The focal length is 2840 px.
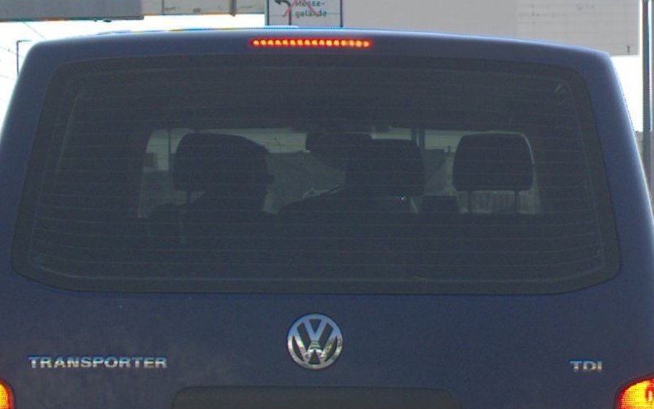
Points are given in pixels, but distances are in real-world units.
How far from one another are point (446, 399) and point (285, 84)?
86 centimetres

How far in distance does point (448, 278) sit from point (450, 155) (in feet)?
0.95

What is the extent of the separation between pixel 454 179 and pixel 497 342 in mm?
395

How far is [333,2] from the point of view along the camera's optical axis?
259 feet

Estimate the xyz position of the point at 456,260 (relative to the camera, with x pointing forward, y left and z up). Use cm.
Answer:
(669, -30, -13)

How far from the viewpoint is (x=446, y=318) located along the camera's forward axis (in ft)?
21.9

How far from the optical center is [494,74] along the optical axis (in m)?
6.80

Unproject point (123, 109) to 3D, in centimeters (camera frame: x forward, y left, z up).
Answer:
(683, 49, 23)

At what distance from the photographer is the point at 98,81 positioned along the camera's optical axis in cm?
673

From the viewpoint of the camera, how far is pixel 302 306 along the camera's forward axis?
263 inches

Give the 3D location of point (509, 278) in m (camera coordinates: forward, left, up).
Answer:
(6.64, -0.43, -0.17)

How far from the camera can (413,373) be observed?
22.4 ft

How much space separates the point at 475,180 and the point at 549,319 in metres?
0.39

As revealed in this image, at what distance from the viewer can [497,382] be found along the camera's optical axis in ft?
22.0

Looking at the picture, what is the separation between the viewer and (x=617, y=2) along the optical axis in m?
78.4

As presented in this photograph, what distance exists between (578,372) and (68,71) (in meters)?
1.42

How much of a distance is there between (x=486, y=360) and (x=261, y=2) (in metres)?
72.8

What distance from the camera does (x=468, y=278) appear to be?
6.67 metres
